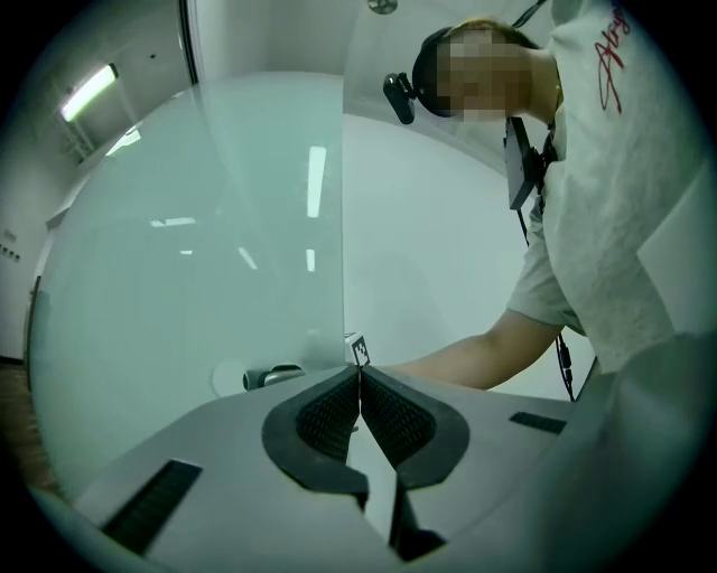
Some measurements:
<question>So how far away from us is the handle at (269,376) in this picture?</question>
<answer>Approx. 14.8 centimeters</answer>
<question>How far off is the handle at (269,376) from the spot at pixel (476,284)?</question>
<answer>Approx. 75.5 centimeters</answer>
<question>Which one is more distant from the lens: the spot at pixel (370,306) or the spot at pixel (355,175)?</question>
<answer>The spot at pixel (355,175)</answer>
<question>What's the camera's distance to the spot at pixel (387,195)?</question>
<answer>Approx. 64.5 centimeters</answer>
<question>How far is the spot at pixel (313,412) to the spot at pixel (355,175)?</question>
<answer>Approx. 79.0 centimeters</answer>
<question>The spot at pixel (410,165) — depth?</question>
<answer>Approx. 73.8 centimeters</answer>
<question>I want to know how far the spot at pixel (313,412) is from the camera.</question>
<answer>Approx. 6.3 centimeters</answer>
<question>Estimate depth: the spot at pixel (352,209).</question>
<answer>Approx. 59.1 centimeters</answer>
